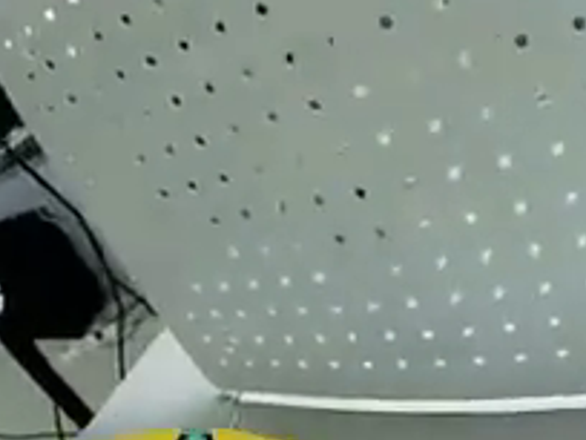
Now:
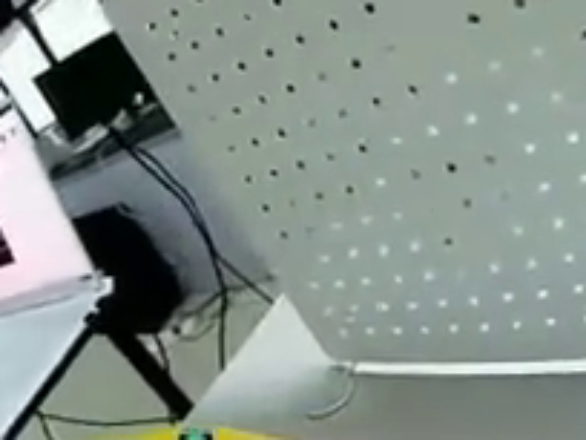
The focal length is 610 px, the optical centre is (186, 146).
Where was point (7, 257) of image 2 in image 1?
out of view
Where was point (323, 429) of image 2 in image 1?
out of view
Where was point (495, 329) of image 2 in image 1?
[380, 365]
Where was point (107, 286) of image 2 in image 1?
out of view
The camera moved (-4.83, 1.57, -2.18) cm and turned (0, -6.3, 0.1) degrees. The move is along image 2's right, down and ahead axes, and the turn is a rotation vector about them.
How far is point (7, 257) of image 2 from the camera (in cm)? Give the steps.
In image 1: out of view, so can't triangulate
Depth ≈ 77.3 cm
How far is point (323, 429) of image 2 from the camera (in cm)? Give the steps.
In image 1: out of view, so can't triangulate
Depth ≈ 44.8 cm
